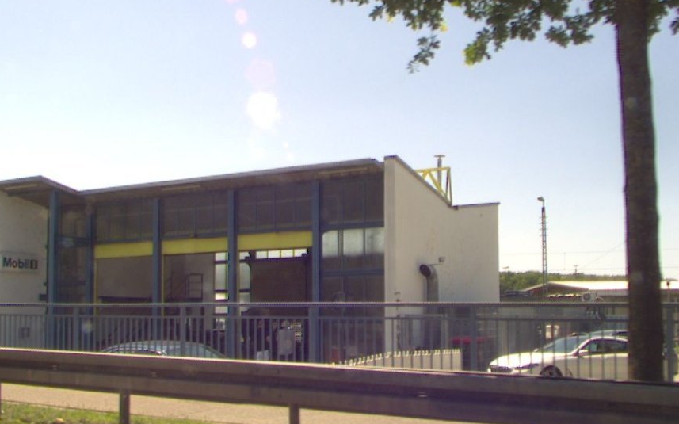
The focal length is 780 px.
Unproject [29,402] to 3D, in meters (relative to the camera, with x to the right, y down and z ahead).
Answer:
(-4.05, 2.39, 9.94)

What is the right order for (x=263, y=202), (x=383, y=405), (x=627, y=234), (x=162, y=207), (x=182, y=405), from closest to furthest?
(x=627, y=234), (x=383, y=405), (x=182, y=405), (x=263, y=202), (x=162, y=207)

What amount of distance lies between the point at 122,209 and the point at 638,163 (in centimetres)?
2418

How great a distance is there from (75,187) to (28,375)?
2095 cm

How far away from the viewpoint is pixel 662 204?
5.37 meters

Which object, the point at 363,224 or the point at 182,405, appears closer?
the point at 182,405

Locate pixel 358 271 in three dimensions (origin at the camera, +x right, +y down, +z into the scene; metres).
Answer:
(0.56, 1.70, 22.89)

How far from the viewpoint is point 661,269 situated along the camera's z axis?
5.25 meters

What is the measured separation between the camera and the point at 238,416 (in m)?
8.76

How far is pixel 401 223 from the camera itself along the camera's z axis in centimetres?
2280

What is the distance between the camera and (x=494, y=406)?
206 inches

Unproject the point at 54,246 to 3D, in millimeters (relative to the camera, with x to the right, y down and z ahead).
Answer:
(-9710, 1136, 26285)

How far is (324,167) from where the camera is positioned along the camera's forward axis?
901 inches

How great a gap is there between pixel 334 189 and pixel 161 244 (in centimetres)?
681

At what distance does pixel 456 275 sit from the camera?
27.0 meters

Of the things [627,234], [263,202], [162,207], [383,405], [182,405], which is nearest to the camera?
[627,234]

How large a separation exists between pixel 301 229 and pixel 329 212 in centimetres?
109

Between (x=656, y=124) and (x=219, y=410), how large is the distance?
5.99 m

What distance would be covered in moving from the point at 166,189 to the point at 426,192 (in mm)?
8507

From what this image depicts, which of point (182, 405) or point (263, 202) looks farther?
point (263, 202)

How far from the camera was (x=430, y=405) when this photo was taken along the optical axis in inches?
214

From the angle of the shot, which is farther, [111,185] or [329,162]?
[111,185]

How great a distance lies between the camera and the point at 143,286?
31.9m
